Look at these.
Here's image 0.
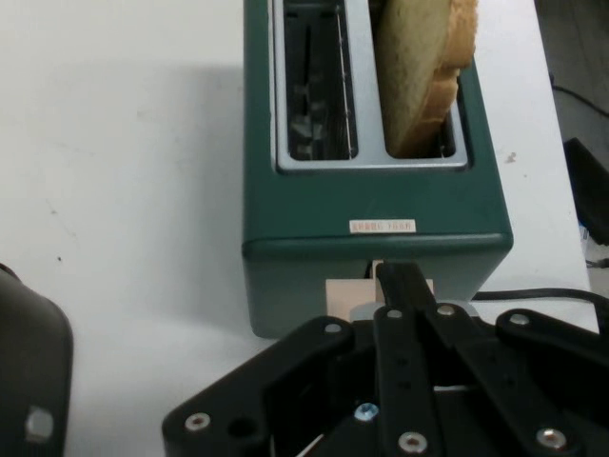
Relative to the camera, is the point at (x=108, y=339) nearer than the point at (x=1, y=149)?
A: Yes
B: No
A

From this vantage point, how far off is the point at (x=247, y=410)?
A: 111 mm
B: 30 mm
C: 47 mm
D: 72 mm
A

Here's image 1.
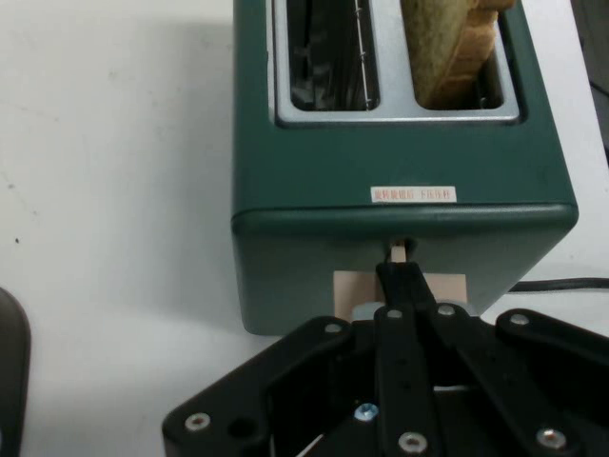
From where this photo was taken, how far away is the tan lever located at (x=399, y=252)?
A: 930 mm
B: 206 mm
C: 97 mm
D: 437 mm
B

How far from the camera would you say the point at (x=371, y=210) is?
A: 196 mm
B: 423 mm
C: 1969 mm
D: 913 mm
A

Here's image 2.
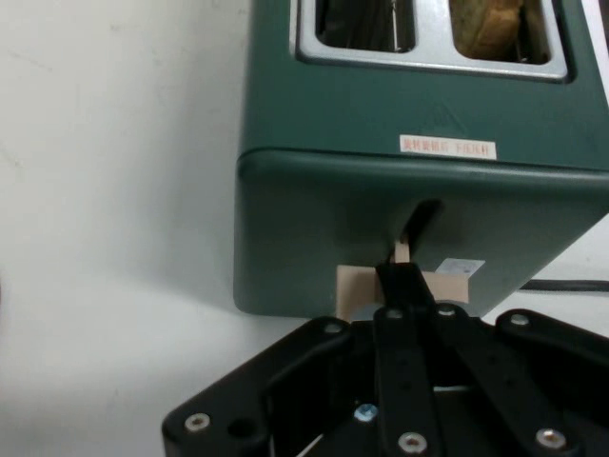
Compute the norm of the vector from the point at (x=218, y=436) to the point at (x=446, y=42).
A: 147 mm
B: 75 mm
A

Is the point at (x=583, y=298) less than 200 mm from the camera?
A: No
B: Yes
A

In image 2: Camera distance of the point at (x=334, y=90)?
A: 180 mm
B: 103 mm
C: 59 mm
A

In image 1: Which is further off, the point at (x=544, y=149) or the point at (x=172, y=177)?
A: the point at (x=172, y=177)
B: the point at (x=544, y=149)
A

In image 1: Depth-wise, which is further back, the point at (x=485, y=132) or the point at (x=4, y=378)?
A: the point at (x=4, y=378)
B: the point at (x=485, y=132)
A

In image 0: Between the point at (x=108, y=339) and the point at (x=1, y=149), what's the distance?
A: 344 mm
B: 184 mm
B

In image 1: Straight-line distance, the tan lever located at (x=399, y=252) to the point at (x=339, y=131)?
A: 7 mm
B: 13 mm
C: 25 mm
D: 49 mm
D

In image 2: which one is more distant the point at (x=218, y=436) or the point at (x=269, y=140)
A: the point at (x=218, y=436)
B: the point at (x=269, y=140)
B

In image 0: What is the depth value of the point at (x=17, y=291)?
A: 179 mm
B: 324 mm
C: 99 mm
B

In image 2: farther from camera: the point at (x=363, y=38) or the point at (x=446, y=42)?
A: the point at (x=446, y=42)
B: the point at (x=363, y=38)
B

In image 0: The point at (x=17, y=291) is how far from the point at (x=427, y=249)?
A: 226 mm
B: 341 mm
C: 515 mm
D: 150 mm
A

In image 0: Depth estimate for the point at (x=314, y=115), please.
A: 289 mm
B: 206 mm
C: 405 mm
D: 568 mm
C

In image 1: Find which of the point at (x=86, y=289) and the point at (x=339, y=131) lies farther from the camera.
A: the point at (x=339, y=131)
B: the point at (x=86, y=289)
B

